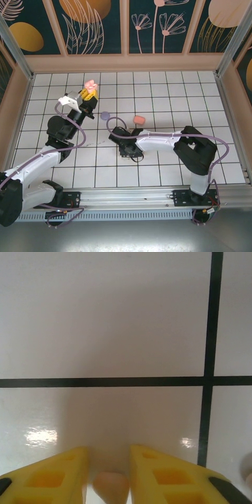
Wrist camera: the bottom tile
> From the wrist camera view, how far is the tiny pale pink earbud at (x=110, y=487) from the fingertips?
1.4 centimetres
